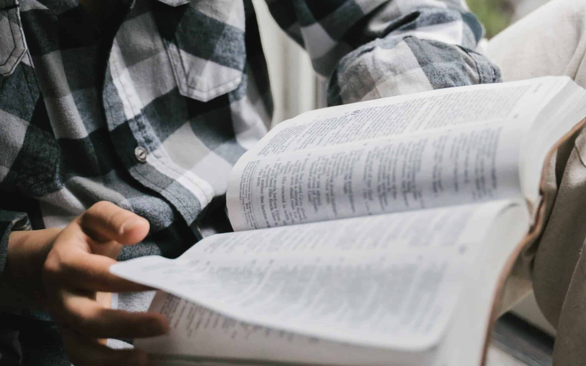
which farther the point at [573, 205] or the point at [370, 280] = point at [573, 205]
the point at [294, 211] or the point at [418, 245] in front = point at [418, 245]
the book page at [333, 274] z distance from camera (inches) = 12.5
